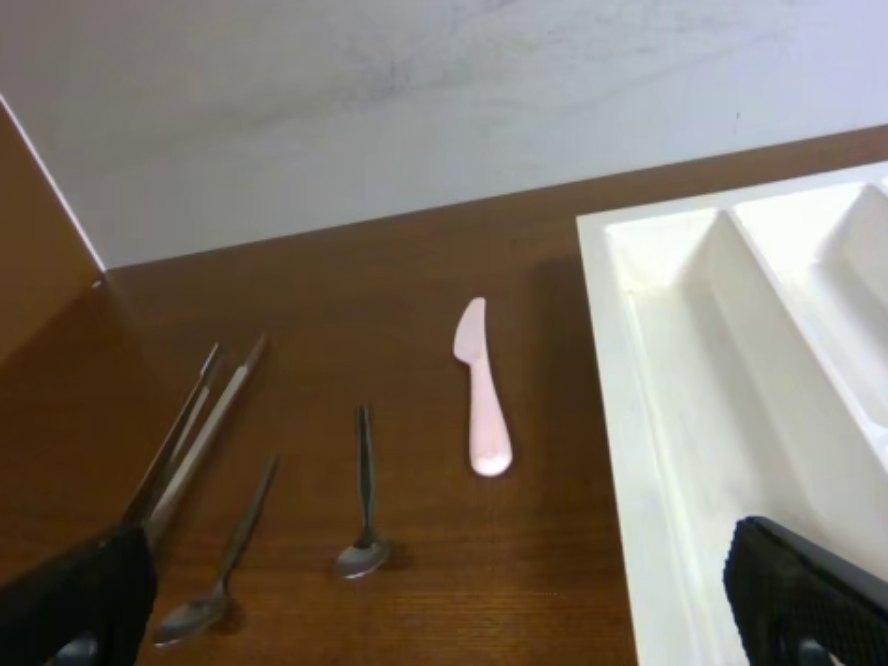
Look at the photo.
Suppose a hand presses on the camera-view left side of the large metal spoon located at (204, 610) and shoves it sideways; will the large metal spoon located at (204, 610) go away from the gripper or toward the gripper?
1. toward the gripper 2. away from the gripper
1
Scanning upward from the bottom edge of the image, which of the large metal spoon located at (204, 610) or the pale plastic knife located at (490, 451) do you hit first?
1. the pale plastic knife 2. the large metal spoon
2
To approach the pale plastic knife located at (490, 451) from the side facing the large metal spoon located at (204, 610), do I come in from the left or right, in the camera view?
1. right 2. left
2
